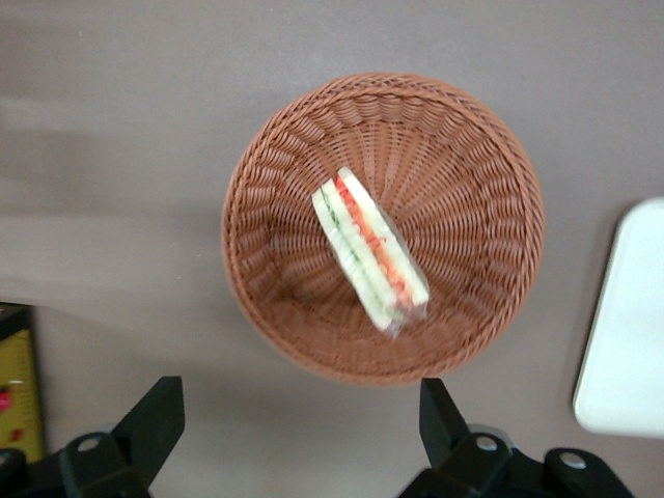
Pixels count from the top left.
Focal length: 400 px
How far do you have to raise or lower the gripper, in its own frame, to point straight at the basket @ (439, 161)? up: 10.3 cm
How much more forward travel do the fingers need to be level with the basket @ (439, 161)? approximately 24.2 cm
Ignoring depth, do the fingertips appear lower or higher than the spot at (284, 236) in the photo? lower
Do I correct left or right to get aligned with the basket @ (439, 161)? right
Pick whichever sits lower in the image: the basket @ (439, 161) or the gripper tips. the gripper tips
